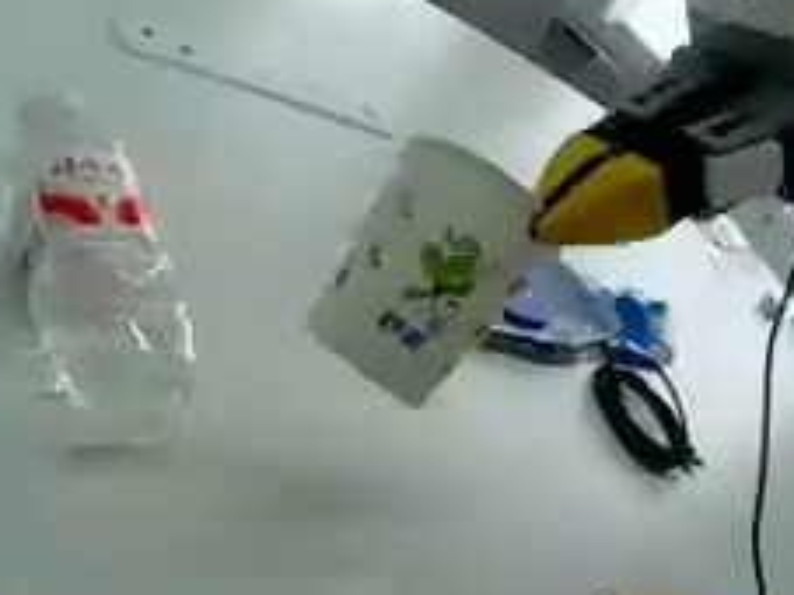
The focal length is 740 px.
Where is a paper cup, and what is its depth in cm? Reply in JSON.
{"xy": [438, 253], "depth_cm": 24.6}
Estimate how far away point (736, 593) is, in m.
0.46
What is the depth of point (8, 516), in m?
0.23
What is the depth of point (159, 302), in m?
0.27
